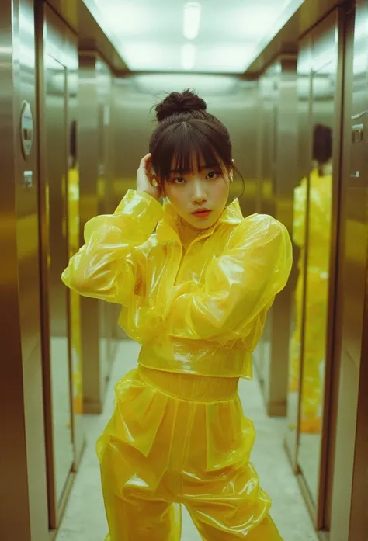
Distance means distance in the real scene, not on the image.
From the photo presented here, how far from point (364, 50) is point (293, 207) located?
1614 millimetres

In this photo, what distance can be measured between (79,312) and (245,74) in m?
1.77

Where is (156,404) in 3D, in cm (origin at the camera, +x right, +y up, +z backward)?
(-7, -35, -173)

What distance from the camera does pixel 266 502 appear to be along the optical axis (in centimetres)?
178

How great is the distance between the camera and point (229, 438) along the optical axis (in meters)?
1.76

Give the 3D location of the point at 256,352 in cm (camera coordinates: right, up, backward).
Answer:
(50, -56, -448)

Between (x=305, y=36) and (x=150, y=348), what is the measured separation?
1799mm

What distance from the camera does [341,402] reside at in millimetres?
2238

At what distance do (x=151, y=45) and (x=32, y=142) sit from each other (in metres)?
1.54

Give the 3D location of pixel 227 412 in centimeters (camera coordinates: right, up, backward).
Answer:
(12, -38, -175)

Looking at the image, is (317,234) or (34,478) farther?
(317,234)

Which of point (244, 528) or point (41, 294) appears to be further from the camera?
point (41, 294)

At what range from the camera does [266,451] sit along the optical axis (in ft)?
11.2

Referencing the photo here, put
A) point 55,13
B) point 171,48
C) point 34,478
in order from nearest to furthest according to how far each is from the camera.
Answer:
point 34,478 → point 55,13 → point 171,48

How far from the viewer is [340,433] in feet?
7.42

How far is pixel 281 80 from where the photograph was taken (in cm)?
344

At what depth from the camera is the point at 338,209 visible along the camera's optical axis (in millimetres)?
2434

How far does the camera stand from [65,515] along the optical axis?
278 cm

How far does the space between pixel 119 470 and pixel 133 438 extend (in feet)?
0.34

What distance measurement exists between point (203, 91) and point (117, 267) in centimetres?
253

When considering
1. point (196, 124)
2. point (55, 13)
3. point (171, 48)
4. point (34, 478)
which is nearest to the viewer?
point (196, 124)

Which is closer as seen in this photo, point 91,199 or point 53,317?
point 53,317

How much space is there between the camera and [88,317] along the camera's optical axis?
3746 millimetres
